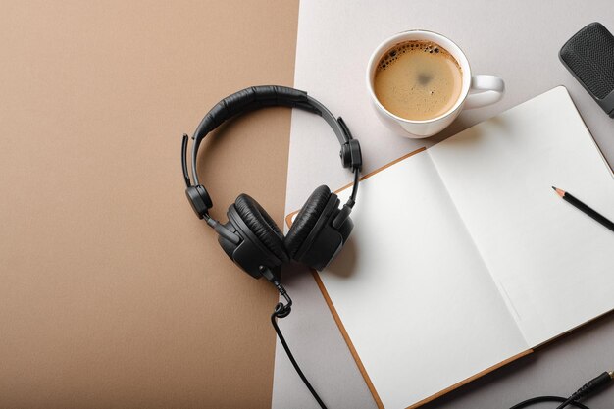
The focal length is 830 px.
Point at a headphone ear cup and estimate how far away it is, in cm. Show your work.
Location: (306, 220)
Endpoints: (287, 253), (325, 185)
Apparent span = sqrt((325 - 287)^2 + (253 - 185)^2) = 78 px
Real span ≈ 6.8 cm
Depth = focal length * real span / apparent span = 830 * 6.8 / 78 = 72.4 cm
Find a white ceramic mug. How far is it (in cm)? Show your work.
Location: (466, 99)
Endpoints: (367, 80), (502, 93)
Apparent span = sqrt((502 - 367)^2 + (93 - 80)^2) = 136 px
Real span ≈ 12.3 cm
Depth = focal length * real span / apparent span = 830 * 12.3 / 136 = 75.1 cm
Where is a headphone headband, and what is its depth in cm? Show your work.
Location: (254, 103)
Endpoints: (181, 146), (344, 123)
Apparent span = sqrt((344 - 181)^2 + (146 - 123)^2) = 165 px
Real span ≈ 15.7 cm
Depth = focal length * real span / apparent span = 830 * 15.7 / 165 = 79.0 cm
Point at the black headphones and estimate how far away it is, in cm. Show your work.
Location: (252, 217)
Endpoints: (246, 89), (295, 260)
Apparent span = sqrt((295 - 246)^2 + (260 - 89)^2) = 178 px
Real span ≈ 15.8 cm
Depth = focal length * real span / apparent span = 830 * 15.8 / 178 = 73.7 cm
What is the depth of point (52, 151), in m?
0.833
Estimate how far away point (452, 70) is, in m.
0.765
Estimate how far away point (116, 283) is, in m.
0.813
